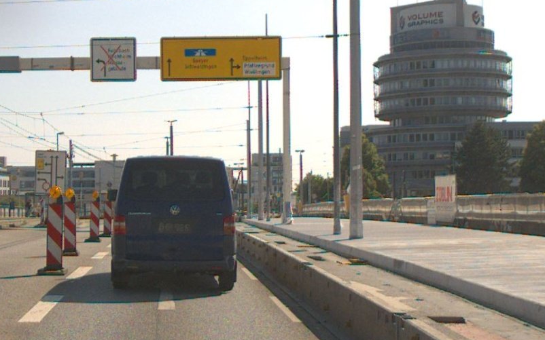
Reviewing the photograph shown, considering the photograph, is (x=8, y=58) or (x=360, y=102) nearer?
(x=360, y=102)

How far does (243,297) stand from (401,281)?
15.1ft

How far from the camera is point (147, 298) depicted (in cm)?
1472

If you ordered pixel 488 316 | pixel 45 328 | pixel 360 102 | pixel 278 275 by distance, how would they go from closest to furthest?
pixel 45 328, pixel 488 316, pixel 278 275, pixel 360 102

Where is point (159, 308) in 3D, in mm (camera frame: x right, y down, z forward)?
(-1404, 1641, 13578)

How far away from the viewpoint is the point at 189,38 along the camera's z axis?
5262 cm

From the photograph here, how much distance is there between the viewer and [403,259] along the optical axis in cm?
2144

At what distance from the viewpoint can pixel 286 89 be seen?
175 feet

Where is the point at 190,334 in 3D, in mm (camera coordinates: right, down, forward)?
(-849, 1625, 11335)

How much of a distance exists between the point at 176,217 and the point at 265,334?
4.27 metres

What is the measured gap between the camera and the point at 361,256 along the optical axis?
26.0 m

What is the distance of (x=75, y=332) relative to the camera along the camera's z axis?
37.0 feet

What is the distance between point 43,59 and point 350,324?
43433 millimetres

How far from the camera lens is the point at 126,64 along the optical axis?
52.4 meters

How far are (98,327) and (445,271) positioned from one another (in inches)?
319

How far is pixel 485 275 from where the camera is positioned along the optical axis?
56.2 feet

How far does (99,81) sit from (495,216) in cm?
2243

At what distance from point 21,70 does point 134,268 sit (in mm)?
38889

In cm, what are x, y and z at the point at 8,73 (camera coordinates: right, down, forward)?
(-1270, -444, 5201)

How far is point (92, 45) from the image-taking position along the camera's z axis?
5227 cm

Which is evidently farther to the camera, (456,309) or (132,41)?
(132,41)

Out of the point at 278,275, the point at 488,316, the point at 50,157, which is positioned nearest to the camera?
the point at 488,316

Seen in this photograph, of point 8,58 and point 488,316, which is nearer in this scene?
point 488,316
